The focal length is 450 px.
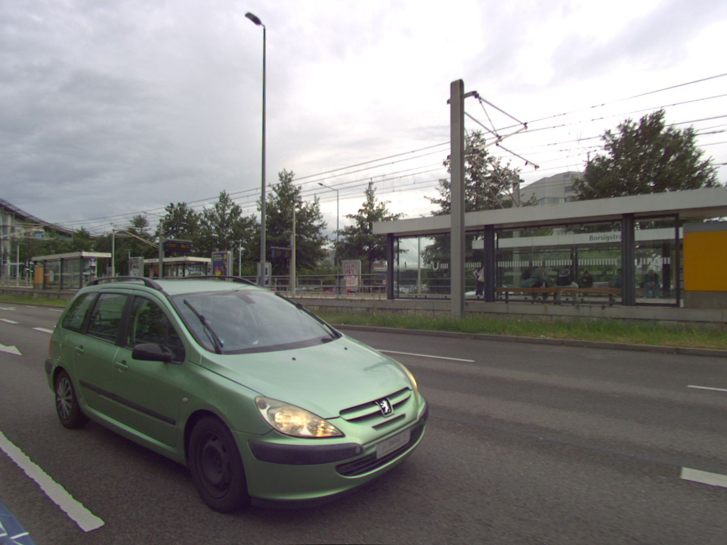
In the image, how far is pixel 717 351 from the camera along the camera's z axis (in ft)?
27.9

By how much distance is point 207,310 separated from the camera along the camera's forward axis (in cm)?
551

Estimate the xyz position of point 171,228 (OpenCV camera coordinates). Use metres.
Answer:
(-27.42, -6.18, 63.50)

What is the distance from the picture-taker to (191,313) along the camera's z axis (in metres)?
5.10

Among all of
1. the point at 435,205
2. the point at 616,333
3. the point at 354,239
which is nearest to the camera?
the point at 616,333

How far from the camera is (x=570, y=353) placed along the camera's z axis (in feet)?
29.4

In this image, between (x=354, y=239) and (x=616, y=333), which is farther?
(x=354, y=239)

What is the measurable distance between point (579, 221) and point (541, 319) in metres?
2.97

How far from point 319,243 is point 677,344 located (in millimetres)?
43260

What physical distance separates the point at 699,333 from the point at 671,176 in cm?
2357

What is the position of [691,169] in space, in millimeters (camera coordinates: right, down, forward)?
(22019, -6730, 31579)

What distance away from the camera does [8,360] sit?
8.87 meters

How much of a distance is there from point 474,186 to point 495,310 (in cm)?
2757

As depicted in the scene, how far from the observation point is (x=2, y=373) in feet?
24.7

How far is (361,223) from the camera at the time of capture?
44.2 metres

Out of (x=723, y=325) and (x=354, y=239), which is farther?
(x=354, y=239)

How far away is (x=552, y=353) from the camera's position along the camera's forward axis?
8.95 meters

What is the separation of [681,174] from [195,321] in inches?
1329

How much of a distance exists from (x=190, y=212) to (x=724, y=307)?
65383mm

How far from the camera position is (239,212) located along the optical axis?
5839cm

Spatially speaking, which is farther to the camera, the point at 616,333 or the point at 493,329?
the point at 493,329

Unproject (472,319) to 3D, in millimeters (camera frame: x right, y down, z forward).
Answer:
(2849, 1192, 12122)

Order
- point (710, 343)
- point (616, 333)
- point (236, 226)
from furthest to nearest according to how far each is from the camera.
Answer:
point (236, 226), point (616, 333), point (710, 343)
